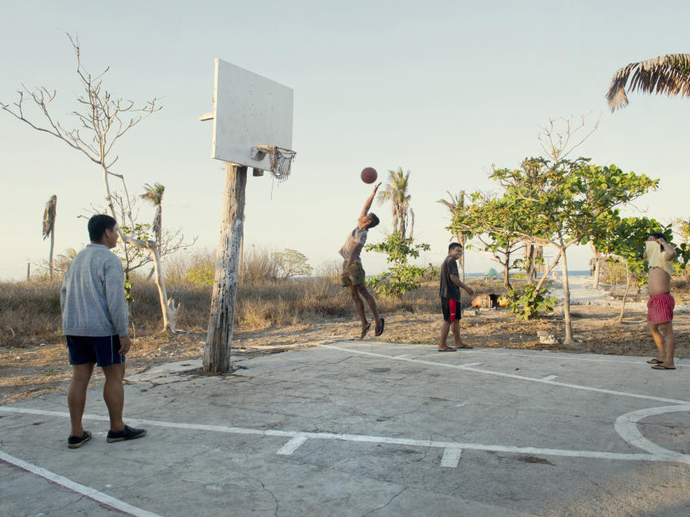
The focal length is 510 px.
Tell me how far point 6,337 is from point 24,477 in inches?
417

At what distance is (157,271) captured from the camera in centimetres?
1207

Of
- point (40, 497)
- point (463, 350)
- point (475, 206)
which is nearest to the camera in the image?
point (40, 497)

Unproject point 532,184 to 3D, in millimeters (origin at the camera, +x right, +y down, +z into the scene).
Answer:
(3920, -1553, 10560)

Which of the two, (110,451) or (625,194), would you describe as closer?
(110,451)

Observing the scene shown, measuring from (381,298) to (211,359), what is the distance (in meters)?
12.3

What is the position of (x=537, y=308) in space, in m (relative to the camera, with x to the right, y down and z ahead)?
(4.74, 1.23, 12.45)

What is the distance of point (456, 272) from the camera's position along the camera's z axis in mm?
8560

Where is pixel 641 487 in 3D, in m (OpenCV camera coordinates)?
(1.85, 1.43, 3.13)

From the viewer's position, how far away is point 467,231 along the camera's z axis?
11.6 m

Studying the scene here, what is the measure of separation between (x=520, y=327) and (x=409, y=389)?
7.36 meters

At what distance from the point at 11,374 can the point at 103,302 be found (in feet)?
19.1

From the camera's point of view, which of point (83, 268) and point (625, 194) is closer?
point (83, 268)

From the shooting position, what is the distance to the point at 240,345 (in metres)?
10.8

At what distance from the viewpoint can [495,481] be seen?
129 inches

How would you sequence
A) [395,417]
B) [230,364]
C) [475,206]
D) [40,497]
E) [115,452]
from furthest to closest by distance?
[475,206] → [230,364] → [395,417] → [115,452] → [40,497]

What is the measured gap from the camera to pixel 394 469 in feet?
11.6

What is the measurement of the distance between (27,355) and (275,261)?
15.9 m

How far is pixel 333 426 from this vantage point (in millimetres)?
4539

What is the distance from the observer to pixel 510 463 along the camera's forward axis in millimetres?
3577

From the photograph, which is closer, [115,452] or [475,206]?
[115,452]

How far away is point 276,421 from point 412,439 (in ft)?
4.38

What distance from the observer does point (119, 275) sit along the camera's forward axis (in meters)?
4.29
